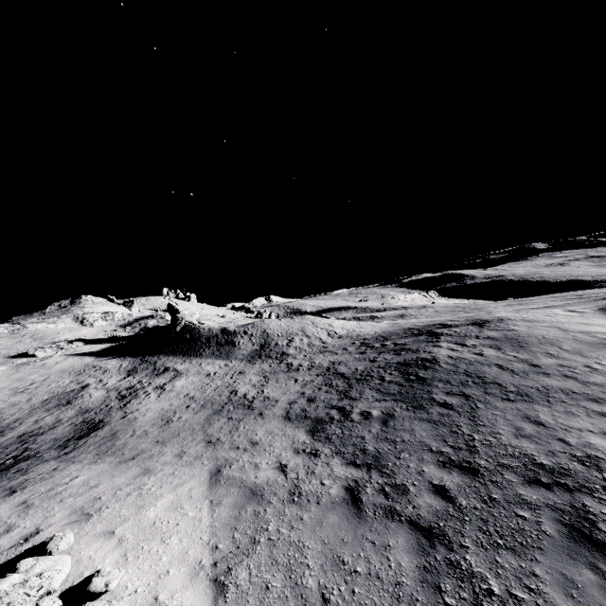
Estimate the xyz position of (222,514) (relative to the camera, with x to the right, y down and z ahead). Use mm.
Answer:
(-1885, 4985, 7137)

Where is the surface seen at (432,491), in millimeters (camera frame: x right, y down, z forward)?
(2866, 4189, 6719)

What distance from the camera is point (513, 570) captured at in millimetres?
4832

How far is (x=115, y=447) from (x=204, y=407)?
4261mm

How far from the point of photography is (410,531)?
5.85 meters

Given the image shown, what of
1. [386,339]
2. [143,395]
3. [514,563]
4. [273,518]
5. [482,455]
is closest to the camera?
[514,563]

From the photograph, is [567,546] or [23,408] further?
[23,408]

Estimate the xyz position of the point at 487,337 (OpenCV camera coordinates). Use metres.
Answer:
(10.36, 1.94, 17.05)

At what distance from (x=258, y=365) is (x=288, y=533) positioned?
17.3 m

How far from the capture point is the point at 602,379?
1049 centimetres

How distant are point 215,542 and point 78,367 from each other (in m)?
30.1

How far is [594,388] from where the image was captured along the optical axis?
32.7ft

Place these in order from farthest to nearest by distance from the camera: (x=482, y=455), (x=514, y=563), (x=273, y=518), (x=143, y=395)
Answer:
(x=143, y=395), (x=482, y=455), (x=273, y=518), (x=514, y=563)

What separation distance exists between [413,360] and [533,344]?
5696 millimetres

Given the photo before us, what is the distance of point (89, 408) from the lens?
19234mm

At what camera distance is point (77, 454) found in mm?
12078

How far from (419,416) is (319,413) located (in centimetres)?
380

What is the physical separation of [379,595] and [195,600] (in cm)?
310

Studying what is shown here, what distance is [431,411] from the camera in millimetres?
10141

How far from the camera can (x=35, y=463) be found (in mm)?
11711

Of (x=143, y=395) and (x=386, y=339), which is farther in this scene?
(x=386, y=339)

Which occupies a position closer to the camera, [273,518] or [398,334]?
[273,518]

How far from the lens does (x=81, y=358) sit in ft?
105
